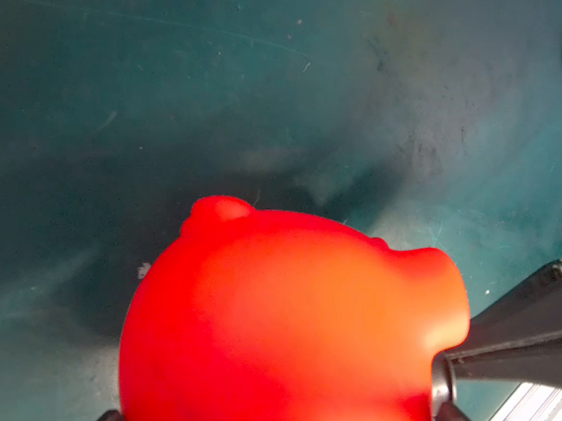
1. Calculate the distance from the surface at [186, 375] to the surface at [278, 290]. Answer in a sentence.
I'd say 3.1 centimeters.
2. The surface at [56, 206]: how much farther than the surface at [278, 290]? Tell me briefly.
Around 3.8 centimeters deeper.
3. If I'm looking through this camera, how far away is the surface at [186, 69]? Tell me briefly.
Maybe 14.0 centimeters.
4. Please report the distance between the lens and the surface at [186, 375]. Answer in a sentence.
That's 9.2 centimeters.
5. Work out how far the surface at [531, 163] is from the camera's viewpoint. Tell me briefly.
Approximately 24.1 centimeters.
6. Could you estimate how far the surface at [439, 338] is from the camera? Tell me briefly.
Depth: 10.0 centimeters.
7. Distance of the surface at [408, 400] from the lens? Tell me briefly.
Maybe 9.0 centimeters.
